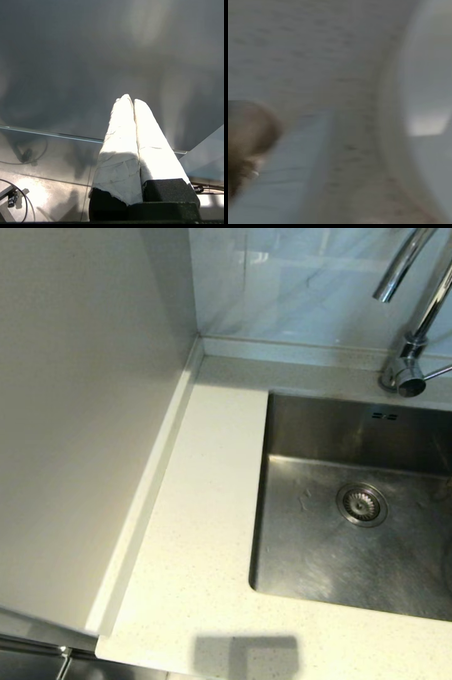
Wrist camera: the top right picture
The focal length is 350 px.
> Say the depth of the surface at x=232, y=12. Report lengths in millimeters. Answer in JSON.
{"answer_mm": 161}
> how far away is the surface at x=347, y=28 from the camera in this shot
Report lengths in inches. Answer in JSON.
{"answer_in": 7.0}
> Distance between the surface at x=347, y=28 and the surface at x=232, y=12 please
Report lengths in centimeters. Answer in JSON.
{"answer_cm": 5.1}
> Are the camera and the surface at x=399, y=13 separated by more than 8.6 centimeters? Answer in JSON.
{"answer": true}
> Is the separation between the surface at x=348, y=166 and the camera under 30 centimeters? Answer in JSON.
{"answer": true}
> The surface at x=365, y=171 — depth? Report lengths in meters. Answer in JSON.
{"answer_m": 0.171}
